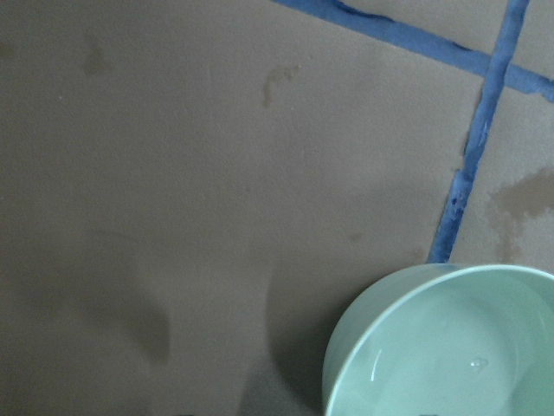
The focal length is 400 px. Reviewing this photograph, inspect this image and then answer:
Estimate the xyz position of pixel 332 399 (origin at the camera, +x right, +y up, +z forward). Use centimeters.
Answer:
(1.8, -6.3, 13.4)

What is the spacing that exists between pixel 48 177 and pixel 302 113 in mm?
103

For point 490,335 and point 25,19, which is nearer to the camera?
point 25,19

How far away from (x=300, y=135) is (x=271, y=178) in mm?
21

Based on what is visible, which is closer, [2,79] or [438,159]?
[2,79]

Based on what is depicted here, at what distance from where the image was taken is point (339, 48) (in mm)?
165

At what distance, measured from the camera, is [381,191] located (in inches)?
6.91

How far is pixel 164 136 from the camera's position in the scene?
16.0cm

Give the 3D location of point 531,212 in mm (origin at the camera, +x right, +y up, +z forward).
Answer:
(119, -1, 187)

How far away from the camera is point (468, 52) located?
0.173m

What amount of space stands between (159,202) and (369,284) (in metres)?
0.097

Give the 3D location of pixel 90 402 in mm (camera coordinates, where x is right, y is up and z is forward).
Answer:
(-79, -81, 170)

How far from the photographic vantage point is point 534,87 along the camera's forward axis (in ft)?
0.589

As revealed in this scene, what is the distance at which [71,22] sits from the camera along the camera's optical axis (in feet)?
0.493

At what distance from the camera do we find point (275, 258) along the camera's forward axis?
6.80 inches

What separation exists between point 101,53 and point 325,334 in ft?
0.484

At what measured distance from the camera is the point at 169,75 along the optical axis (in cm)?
15.7

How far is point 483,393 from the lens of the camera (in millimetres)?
186

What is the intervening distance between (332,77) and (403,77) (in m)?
0.031

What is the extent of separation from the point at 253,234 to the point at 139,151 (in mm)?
57
